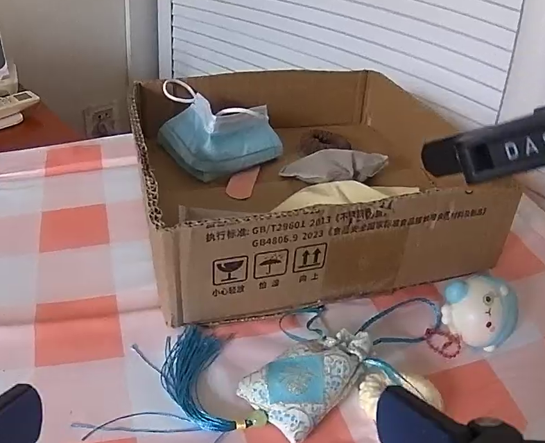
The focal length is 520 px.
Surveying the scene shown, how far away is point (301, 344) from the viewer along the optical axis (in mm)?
278

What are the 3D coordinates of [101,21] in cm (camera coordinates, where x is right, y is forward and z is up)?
(-33.9, 96.9, 41.8)

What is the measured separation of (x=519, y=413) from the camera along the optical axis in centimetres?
27.3

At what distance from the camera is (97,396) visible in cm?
26.2

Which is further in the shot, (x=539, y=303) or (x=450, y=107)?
(x=450, y=107)

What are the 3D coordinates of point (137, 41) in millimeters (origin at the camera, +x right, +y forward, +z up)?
(-278, 1034, 390)

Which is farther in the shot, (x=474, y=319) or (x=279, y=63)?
(x=279, y=63)

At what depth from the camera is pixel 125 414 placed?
0.26 meters

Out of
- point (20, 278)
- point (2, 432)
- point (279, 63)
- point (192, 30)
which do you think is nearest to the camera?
point (2, 432)

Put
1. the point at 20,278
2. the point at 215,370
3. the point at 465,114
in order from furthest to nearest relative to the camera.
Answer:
the point at 465,114, the point at 20,278, the point at 215,370

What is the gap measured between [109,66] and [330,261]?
2.932 feet

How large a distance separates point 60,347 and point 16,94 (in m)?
0.55

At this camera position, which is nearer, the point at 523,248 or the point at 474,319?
the point at 474,319

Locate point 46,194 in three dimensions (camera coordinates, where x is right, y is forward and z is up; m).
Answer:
(-0.195, 0.420, 0.026)

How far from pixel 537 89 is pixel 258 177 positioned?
31.5cm

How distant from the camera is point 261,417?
0.844 ft

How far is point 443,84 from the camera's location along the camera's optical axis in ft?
2.02

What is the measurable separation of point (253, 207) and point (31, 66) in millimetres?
759

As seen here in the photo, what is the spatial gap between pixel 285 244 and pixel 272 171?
0.16 meters

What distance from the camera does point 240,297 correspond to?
1.000ft

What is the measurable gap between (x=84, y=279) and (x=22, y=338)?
65mm

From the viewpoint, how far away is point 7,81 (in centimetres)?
74.1

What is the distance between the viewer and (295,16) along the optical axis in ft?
2.48
